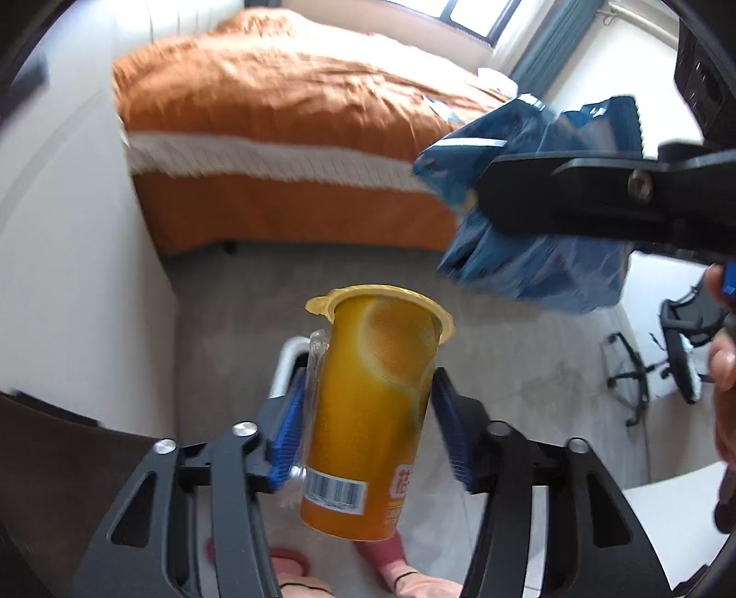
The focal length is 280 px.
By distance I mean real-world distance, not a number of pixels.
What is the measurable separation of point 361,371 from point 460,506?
0.80 m

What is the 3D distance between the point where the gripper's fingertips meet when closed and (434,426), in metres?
0.69

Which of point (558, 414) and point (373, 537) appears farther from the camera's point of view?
point (558, 414)

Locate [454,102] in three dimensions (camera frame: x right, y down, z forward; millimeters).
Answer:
(270, -652, 695)

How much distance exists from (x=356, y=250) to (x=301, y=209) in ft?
1.14

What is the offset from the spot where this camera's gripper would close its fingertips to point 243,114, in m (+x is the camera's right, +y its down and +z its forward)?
(-0.222, -0.378, 0.250)

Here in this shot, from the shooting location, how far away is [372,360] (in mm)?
94

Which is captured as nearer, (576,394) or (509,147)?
(509,147)

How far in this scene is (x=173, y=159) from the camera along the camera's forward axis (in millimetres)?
381

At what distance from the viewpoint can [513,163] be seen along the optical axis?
0.05 metres

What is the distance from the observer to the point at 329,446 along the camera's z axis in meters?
0.08

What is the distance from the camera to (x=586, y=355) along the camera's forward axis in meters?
1.13

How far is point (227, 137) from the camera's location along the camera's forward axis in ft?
1.30

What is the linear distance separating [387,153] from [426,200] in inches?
7.14

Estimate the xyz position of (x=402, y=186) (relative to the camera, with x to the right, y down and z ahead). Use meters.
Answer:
(0.077, -0.279, 0.603)

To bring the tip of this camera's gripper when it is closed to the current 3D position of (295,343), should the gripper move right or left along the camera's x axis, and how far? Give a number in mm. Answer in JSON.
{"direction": "left", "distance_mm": 113}

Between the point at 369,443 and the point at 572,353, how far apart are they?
1.42 meters

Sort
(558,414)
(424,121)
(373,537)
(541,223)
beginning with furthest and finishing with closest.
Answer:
(558,414), (424,121), (373,537), (541,223)

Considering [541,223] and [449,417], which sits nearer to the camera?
[541,223]

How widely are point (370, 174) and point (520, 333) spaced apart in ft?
2.80

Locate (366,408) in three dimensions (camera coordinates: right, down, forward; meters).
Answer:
(-0.001, 0.031, 0.086)

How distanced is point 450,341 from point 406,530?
1.932ft

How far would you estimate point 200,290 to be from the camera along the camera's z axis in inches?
27.76

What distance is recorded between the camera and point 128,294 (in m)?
0.31

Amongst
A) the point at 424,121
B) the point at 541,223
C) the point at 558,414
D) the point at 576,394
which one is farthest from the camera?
the point at 576,394

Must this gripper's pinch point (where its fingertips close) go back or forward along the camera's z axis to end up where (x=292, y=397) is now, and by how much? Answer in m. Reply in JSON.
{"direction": "back", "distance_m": 0.036}

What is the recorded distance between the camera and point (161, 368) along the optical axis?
43.9 centimetres
